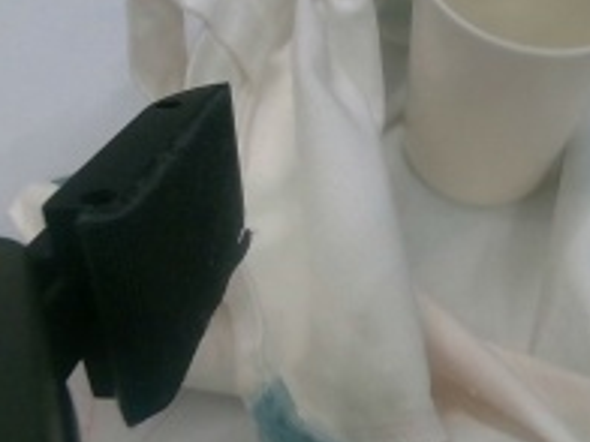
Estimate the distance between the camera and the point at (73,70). 31.0 centimeters
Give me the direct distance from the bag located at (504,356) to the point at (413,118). 9.6 centimeters
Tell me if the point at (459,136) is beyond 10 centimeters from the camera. yes
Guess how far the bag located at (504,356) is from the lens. 19.7 centimeters
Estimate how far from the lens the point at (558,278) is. 21.4 centimeters
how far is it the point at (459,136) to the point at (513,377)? 8.6 centimeters
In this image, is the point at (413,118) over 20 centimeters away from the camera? yes
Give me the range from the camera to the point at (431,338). 19.4 centimeters
